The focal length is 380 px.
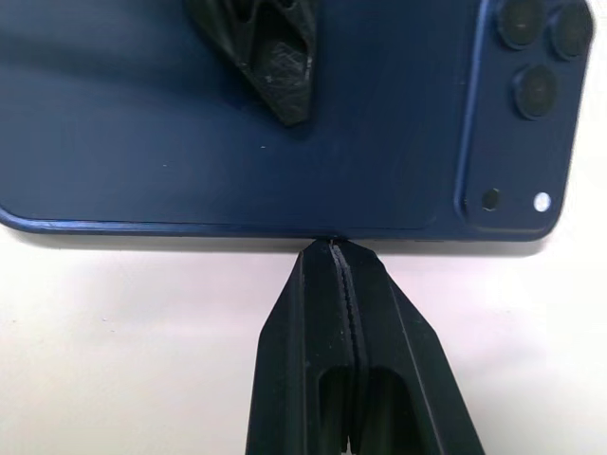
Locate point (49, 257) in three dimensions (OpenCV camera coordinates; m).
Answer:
(-0.055, 0.007, 0.082)

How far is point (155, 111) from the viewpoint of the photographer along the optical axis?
3.12 inches

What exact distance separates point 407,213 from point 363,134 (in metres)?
0.024

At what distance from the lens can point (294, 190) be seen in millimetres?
89

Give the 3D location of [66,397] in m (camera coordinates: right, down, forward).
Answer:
(-0.054, 0.040, 0.086)

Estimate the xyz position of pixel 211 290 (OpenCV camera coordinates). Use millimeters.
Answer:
(-21, 16, 92)

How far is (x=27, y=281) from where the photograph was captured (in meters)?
0.082

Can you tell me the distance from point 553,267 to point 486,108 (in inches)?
2.51

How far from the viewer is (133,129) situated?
0.078m

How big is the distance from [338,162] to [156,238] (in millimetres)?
47

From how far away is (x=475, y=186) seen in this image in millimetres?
102

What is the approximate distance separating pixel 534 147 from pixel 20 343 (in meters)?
0.142

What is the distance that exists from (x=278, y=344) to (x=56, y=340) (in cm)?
5.7

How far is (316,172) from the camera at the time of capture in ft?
0.294

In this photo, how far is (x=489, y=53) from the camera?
10.0cm

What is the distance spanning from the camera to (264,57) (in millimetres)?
76

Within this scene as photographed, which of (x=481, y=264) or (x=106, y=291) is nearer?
(x=106, y=291)

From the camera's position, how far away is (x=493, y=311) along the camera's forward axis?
11.6cm

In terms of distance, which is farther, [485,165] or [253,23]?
[485,165]

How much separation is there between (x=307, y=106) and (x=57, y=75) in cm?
5.1

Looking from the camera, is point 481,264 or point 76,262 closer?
point 76,262
